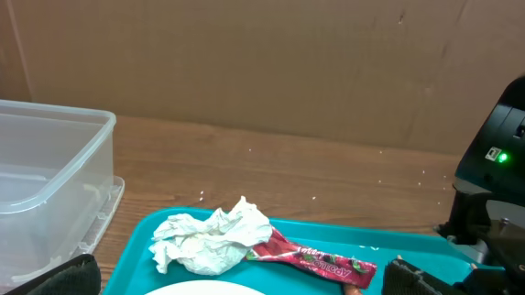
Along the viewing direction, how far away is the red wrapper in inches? 11.1
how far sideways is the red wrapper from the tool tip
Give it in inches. 4.0 to the right
